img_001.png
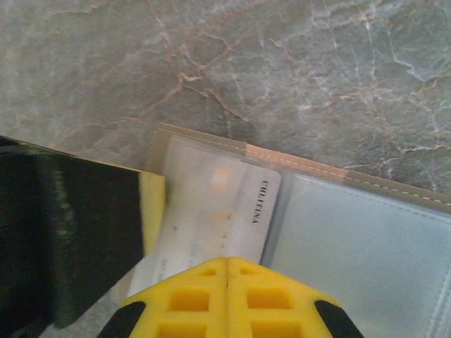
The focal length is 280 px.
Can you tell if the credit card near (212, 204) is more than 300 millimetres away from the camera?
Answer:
No.
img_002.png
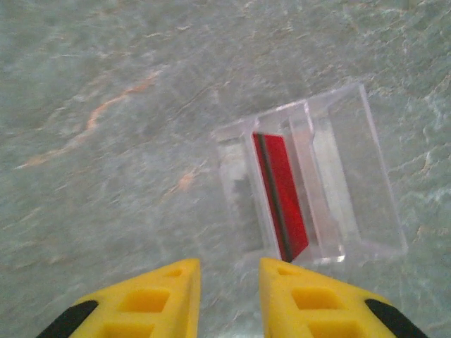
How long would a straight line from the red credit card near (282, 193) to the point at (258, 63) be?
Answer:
118 millimetres.
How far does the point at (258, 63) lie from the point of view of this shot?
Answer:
239 millimetres.
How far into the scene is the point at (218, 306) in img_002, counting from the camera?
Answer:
237 millimetres.
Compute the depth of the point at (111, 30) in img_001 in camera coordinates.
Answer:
171 millimetres.
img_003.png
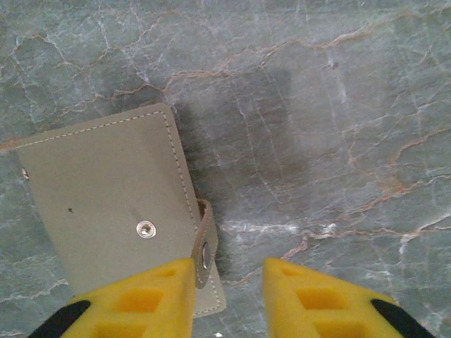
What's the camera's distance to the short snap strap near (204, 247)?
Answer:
109 millimetres.
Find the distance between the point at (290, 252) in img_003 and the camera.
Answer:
142 millimetres.
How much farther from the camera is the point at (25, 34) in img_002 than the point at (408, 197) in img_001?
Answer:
194 millimetres.
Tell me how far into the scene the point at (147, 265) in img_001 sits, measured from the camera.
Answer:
154 millimetres.
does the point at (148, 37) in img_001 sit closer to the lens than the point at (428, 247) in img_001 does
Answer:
No.
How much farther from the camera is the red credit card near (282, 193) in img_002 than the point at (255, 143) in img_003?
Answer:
66 millimetres.
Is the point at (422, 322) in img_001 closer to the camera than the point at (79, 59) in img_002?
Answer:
Yes.
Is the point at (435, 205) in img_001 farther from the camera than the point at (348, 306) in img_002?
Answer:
Yes.
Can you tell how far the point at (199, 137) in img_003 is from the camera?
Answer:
132 millimetres.
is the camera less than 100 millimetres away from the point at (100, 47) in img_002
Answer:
No.
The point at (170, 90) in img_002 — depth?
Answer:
255 millimetres.
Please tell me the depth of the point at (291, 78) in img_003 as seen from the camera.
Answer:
121 millimetres.
